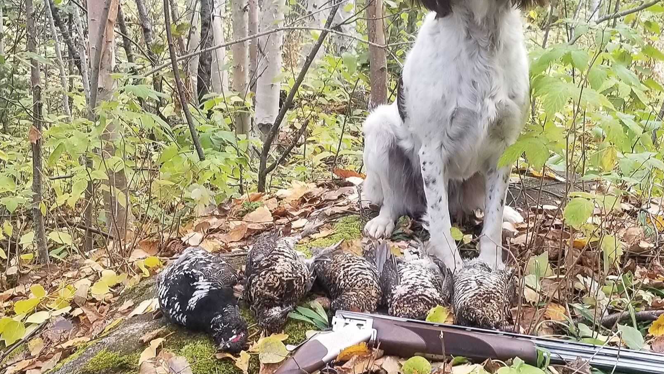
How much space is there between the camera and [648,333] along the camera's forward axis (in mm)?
2500

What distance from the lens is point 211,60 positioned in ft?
29.1

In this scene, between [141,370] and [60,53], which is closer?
[141,370]

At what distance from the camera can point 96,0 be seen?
16.7 feet

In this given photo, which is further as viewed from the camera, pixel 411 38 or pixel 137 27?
pixel 137 27

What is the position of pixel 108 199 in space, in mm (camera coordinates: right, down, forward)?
(-1412, 91, 4901)

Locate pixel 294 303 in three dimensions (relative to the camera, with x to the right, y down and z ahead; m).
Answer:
(-0.13, 0.46, 2.81)

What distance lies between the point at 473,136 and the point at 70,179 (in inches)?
115

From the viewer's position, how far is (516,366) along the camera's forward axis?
219 centimetres

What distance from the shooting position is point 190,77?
8.16 meters

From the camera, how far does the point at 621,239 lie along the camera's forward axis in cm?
314

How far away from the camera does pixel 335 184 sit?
5.17 m

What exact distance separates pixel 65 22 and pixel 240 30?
59.3 inches

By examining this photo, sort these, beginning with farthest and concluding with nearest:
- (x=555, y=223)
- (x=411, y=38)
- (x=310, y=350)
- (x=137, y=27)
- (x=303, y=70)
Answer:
1. (x=137, y=27)
2. (x=411, y=38)
3. (x=303, y=70)
4. (x=555, y=223)
5. (x=310, y=350)

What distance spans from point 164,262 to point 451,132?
1624 mm

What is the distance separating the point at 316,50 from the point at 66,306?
1.90m

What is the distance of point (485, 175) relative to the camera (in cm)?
366

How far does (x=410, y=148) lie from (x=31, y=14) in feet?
9.97

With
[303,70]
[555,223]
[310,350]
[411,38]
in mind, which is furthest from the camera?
[411,38]

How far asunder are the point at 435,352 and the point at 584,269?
933mm

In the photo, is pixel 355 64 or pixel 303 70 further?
pixel 355 64

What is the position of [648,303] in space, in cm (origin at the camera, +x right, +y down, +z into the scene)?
(127, 46, 269)

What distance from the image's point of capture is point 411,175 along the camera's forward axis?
3.93m
